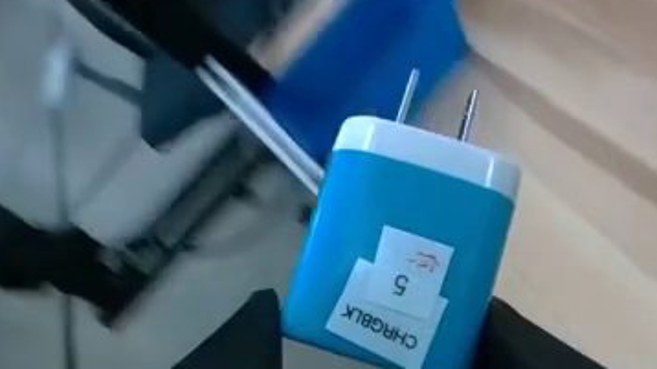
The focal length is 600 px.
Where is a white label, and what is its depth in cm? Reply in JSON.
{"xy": [397, 335], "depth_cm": 8.4}
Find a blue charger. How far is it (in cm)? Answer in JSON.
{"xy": [413, 215], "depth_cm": 8.7}
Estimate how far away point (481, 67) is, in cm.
44.4
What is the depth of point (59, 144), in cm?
363.7
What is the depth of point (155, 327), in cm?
205.8
